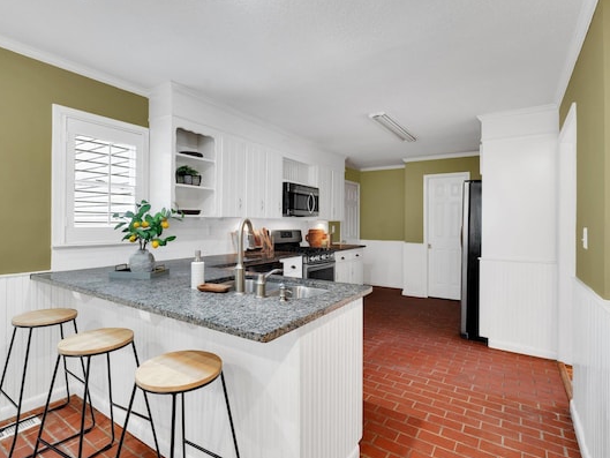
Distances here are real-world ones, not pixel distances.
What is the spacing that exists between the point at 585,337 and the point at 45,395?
3.57 metres

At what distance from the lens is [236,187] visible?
3.76 metres

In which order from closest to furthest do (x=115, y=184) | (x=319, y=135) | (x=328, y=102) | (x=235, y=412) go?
(x=235, y=412) → (x=115, y=184) → (x=328, y=102) → (x=319, y=135)

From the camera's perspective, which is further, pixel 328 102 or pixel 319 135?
pixel 319 135

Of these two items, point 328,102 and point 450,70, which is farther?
point 328,102

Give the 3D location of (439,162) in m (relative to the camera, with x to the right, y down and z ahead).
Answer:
(2.33, -1.16, 6.08)

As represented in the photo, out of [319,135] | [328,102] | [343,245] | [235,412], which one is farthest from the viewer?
[343,245]

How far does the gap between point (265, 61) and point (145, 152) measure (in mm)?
1401

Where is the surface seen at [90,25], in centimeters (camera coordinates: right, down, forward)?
(-133, -126, 206)

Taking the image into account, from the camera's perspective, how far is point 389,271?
23.1 ft

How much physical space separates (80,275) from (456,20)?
2981 mm

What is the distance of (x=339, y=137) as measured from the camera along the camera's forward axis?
4.79 metres

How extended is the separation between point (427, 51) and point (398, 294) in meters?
4.77

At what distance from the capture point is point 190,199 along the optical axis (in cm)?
358

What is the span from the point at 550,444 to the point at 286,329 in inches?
77.7

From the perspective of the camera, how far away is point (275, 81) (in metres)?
2.91

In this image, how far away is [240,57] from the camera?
2.47 meters

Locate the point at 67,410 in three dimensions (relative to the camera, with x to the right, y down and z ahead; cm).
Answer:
(-169, 129, 240)

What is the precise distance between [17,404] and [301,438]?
2.16m

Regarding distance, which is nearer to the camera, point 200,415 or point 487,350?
point 200,415

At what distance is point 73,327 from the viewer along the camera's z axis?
254cm

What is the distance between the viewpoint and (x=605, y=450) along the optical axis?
5.28ft

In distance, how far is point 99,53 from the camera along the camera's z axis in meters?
2.40
